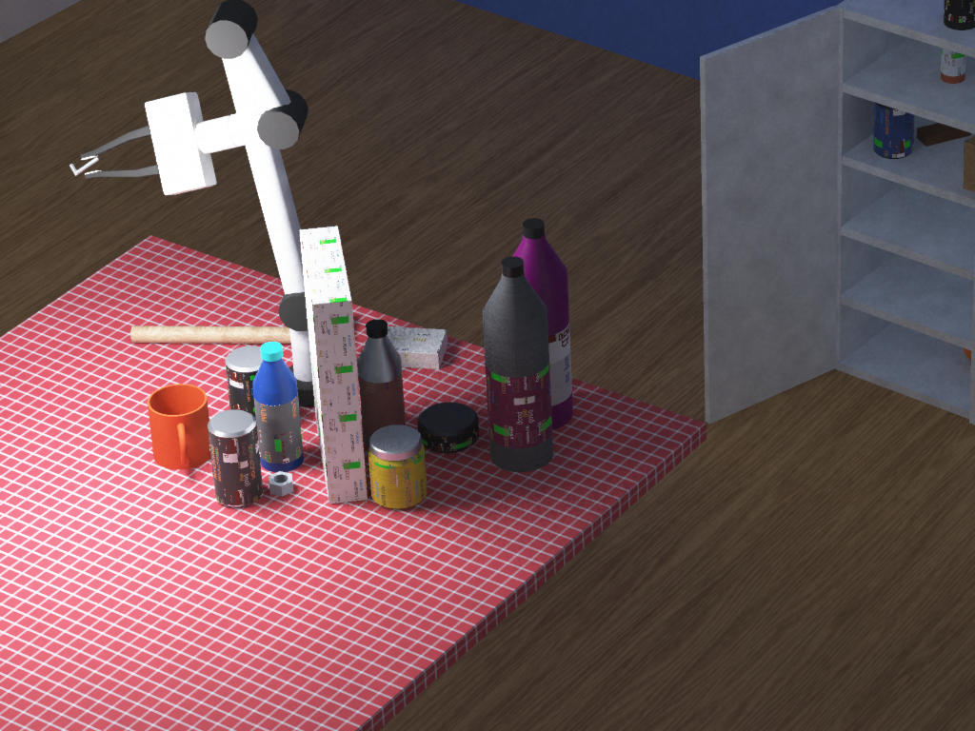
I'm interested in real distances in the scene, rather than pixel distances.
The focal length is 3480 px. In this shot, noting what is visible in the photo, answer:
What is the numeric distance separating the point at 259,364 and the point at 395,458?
274mm

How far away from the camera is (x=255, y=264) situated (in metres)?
7.10

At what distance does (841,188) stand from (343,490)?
1972mm

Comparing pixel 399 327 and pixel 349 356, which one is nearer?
pixel 349 356

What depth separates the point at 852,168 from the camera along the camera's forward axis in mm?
6459

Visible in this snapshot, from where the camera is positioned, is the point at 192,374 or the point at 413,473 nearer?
the point at 413,473

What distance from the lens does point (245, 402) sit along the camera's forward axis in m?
4.85

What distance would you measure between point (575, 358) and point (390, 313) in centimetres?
41.1

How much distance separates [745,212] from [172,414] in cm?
175.1

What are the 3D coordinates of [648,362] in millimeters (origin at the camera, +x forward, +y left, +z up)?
(6722, -311, 6)

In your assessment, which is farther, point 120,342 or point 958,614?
point 958,614

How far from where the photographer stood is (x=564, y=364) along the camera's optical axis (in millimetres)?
4838

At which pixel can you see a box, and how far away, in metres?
(333,364), 4.632 metres

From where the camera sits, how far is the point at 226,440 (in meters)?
4.69

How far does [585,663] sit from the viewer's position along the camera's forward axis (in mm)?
5926

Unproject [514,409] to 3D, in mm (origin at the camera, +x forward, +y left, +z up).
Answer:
(4740, -37, -60)

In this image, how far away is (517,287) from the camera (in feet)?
15.31

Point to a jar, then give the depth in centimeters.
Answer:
(397, 466), 468.9 centimeters

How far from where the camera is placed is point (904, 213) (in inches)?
256.82
